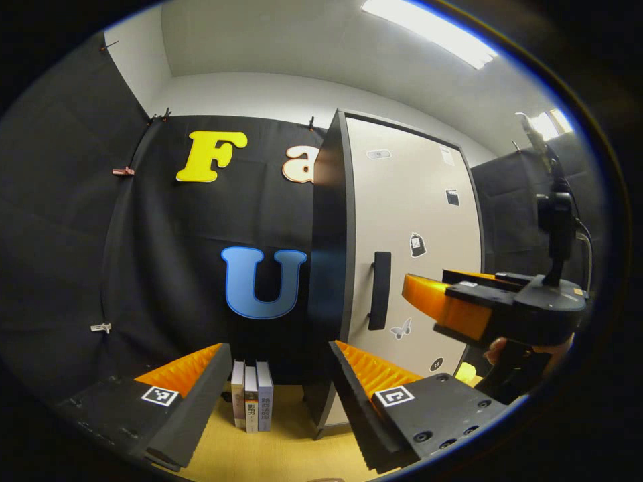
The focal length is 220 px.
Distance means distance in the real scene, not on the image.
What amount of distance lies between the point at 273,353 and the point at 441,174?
0.865 m

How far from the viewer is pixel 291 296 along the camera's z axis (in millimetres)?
766

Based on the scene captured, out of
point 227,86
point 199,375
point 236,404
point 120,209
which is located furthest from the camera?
point 227,86

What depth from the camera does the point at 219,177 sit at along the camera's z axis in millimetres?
764

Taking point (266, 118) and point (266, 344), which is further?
point (266, 118)

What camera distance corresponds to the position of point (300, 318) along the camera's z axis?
0.763 m

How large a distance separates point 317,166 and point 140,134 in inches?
33.72

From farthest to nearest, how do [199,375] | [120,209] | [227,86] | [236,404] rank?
[227,86] > [120,209] > [236,404] > [199,375]

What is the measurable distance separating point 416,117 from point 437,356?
1987 mm

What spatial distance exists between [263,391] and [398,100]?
2369 mm

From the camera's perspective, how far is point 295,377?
0.712 m

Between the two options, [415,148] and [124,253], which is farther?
[124,253]

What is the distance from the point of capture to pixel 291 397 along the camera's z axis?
0.592 metres

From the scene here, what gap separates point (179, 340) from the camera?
0.595 m

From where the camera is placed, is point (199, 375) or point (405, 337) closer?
point (199, 375)

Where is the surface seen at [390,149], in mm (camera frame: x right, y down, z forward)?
(162, -227, 423)

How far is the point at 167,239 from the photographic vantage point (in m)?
0.634

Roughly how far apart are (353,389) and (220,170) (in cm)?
91.6

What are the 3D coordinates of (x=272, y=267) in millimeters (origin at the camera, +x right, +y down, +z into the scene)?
(-177, 112, 769)

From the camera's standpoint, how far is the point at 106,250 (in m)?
0.490

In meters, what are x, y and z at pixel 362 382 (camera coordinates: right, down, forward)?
(0.027, 0.085, 0.090)

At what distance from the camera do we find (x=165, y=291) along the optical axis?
60.2 cm

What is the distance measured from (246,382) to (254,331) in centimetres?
33.9
